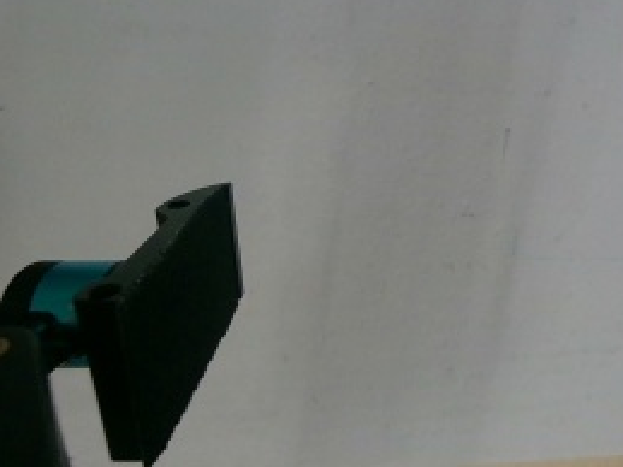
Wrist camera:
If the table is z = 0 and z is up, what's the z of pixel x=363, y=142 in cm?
0.0 centimeters
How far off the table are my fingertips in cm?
13.1 centimeters
